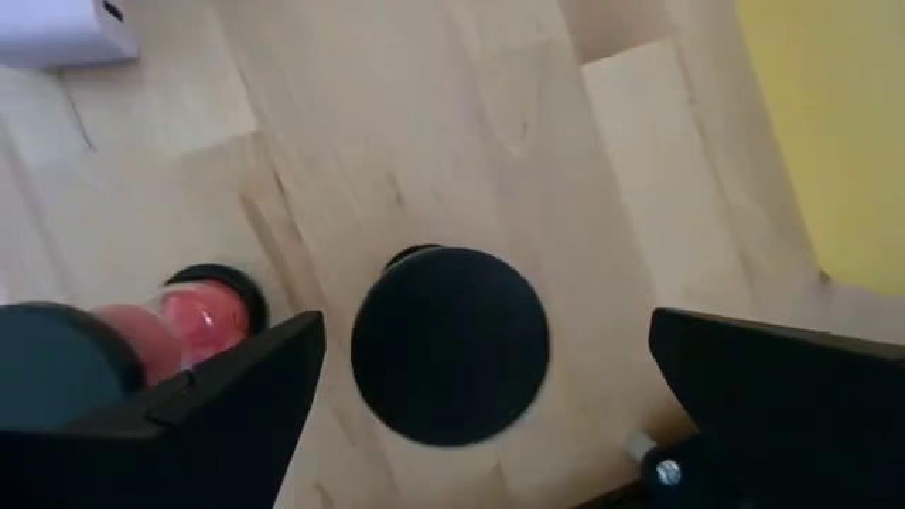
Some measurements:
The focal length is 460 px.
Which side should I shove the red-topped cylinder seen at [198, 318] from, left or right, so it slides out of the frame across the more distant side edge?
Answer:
Left
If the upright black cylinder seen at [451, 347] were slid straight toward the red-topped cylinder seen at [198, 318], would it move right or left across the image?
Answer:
Left
